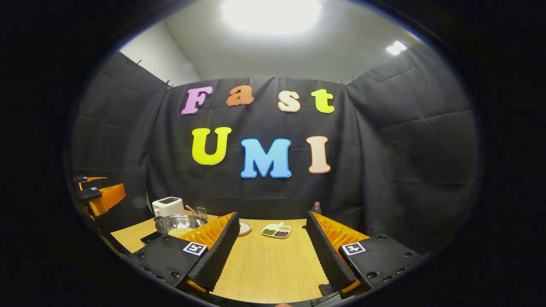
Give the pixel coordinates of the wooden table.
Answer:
(269,264)

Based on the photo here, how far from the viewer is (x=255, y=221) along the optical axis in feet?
2.77

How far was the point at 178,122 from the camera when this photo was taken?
0.95 meters

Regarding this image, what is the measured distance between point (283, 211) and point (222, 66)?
281.6cm

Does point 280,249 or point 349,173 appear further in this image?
point 349,173

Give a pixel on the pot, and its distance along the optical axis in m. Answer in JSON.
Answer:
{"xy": [179, 224], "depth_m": 0.486}

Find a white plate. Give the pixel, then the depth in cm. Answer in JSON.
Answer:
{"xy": [245, 227], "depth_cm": 72.4}

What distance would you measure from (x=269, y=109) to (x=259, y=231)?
981mm

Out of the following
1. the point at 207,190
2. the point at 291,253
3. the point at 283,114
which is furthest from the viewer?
the point at 283,114

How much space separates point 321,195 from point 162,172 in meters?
1.31

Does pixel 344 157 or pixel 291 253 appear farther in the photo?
pixel 344 157

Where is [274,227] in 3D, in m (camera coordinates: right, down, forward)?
(-0.001, 0.484, 0.728)

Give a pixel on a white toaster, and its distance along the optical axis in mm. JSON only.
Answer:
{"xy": [167, 206], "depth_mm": 542}

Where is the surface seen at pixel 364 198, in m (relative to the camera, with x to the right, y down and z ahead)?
(0.646, 0.343, 0.791)

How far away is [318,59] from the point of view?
5.917 feet

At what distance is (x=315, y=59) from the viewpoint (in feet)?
5.97

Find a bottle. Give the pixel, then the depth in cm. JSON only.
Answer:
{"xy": [316, 208], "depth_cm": 68.7}

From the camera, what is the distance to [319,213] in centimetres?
67.5

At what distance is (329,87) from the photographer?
1084 millimetres

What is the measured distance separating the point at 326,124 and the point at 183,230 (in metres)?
1.24

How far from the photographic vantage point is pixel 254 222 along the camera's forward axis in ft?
2.71

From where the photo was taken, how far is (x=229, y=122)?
39.06 inches
